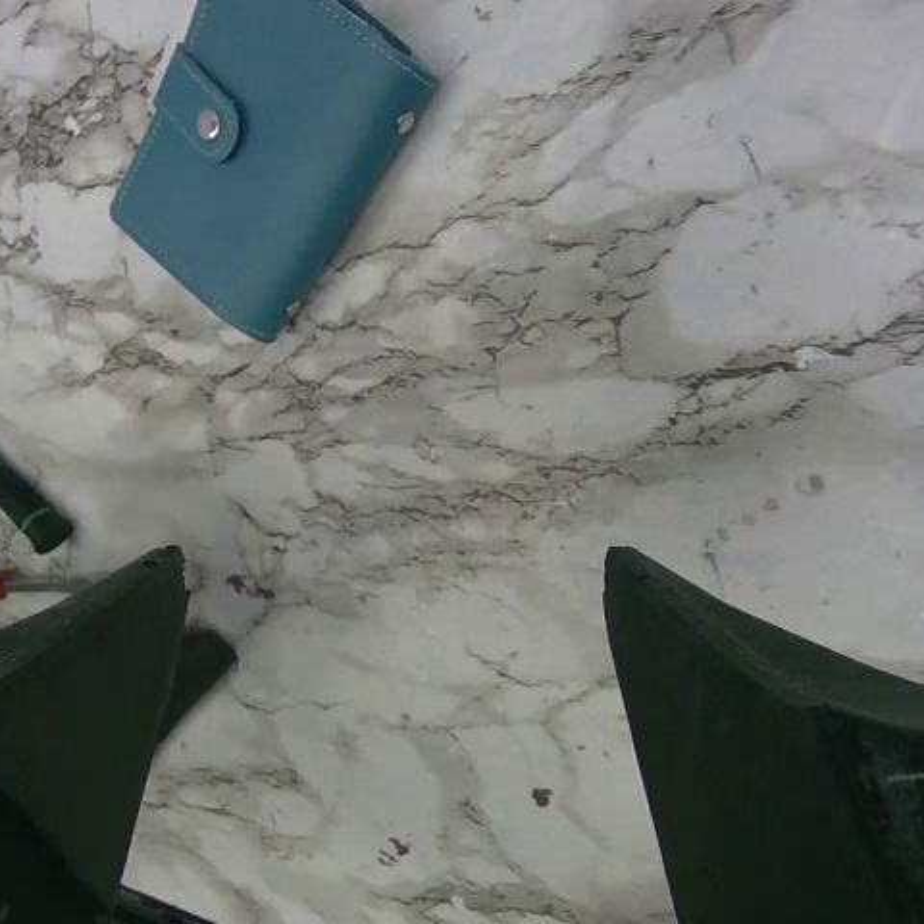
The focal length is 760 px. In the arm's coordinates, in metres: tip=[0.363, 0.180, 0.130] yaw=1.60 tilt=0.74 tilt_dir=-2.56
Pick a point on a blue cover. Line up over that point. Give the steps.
Blue cover: pixel (314, 95)
Going straight down, the gripper lands at: (556, 446)
Gap right in the image ≈ -0.070 m
Gap up in the image ≈ 0.109 m
Image right, in the arm's axes = (cos(yaw), sin(yaw)) = (cos(1.60), sin(1.60)) = (-0.029, 1.000)
Image up, in the arm's axes = (-sin(yaw), cos(yaw)) = (-1.000, -0.029)
Move = gap right × image right + gap up × image up = -0.070 × (-0.029, 1.000) + 0.109 × (-1.000, -0.029) = (-0.107, -0.073) m
Target = tip + move = (0.363, 0.180) + (-0.107, -0.073) = (0.256, 0.107) m
Length of the move = √((-0.107)² + (-0.073)²) = 0.130 m
Lined up before the move (within 0.02 m)? 0.130 ≥ 0.02, so no
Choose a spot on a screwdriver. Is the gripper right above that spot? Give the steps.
Screwdriver: pixel (16, 495)
Going straight down, the gripper lands at: (556, 446)
Gap right in the image ≈ -0.256 m
Gap up in the image ≈ -0.043 m
Image right, in the arm's axes = (cos(yaw), sin(yaw)) = (cos(1.60), sin(1.60)) = (-0.029, 1.000)
Image up, in the arm's axes = (-sin(yaw), cos(yaw)) = (-1.000, -0.029)
Move = gap right × image right + gap up × image up = -0.256 × (-0.029, 1.000) + (-0.043) × (-1.000, -0.029) = (0.050, -0.255) m
Target = tip + move = (0.363, 0.180) + (0.050, -0.255) = (0.413, -0.075) m
Length of the move = √(0.050² + (-0.255)²) = 0.260 m
Lined up (within 0.02 m)? 0.260 ≥ 0.02, so no
